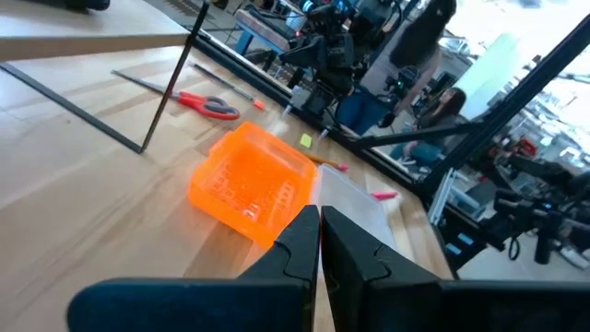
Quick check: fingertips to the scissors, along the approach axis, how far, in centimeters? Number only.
40.8

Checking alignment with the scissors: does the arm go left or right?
left

